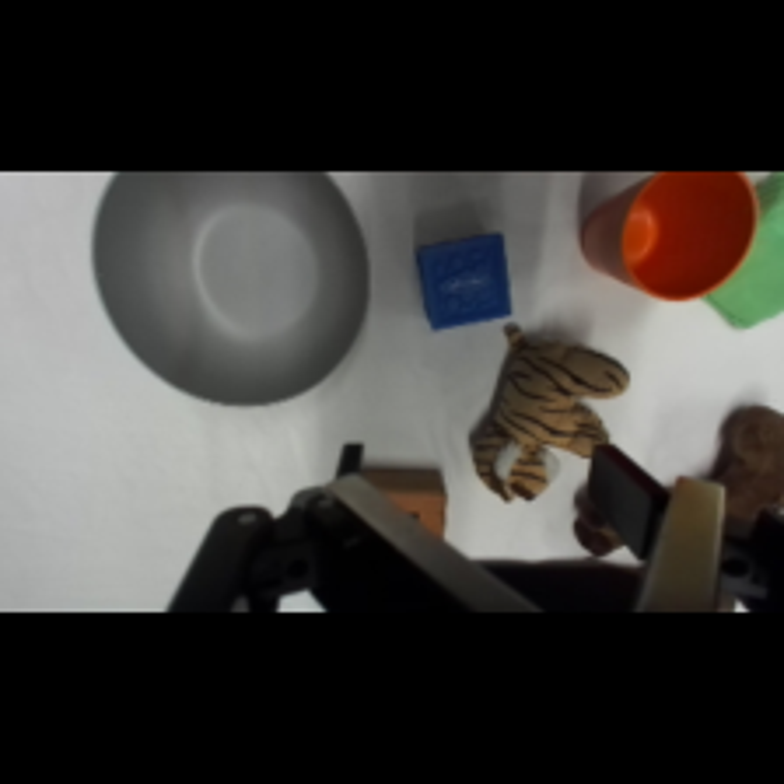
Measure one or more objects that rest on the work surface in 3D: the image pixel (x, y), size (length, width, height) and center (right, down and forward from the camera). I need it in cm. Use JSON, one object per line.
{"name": "orange cup", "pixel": [673, 236], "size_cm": [7.9, 7.5, 8.0], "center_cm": [17.9, -10.5, 29.4]}
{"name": "striped tiger plush toy", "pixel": [540, 407], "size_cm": [12.9, 8.8, 7.7], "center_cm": [12.0, 2.5, 33.5]}
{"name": "gray bowl", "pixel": [236, 288], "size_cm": [17.2, 15.9, 5.7], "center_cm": [-10.5, -7.7, 31.1]}

